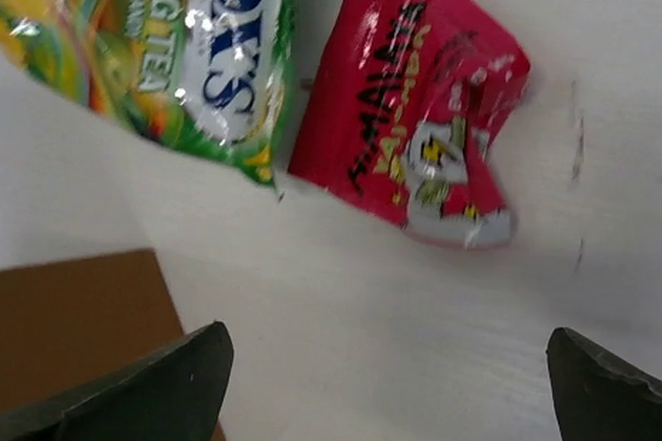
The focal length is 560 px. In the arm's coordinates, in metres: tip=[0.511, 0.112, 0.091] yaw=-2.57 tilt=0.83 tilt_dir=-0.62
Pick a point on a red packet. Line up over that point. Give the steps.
Red packet: at (414, 135)
Where the gripper would land: (467, 297)
Offset right in the image ≈ -0.011 m
Offset up in the image ≈ 0.059 m
Image right, in the arm's axes = (cos(yaw), sin(yaw)) = (cos(-2.57), sin(-2.57)) = (-0.841, -0.541)
Image up, in the arm's axes = (-sin(yaw), cos(yaw)) = (0.541, -0.841)
Move = offset right × image right + offset up × image up = -0.011 × (-0.841, -0.541) + 0.059 × (0.541, -0.841) = (0.041, -0.044) m
New position = tip + move = (0.511, 0.112) + (0.041, -0.044) = (0.552, 0.068) m
Length of the move = √(0.041² + (-0.044)²) = 0.060 m
Lined up already (within 0.02 m)? 0.060 ≥ 0.02, so no
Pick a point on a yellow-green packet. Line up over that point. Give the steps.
Yellow-green packet: at (155, 29)
Where the gripper would land: (467, 297)
Offset right in the image ≈ -0.111 m
Offset up in the image ≈ 0.101 m
Image right, in the arm's axes = (cos(yaw), sin(yaw)) = (cos(-2.57), sin(-2.57)) = (-0.841, -0.541)
Image up, in the arm's axes = (-sin(yaw), cos(yaw)) = (0.541, -0.841)
Move = offset right × image right + offset up × image up = -0.111 × (-0.841, -0.541) + 0.101 × (0.541, -0.841) = (0.148, -0.025) m
New position = tip + move = (0.511, 0.112) + (0.148, -0.025) = (0.659, 0.087) m
Length of the move = √(0.148² + (-0.025)²) = 0.150 m
Lined up already (within 0.02 m)? 0.150 ≥ 0.02, so no
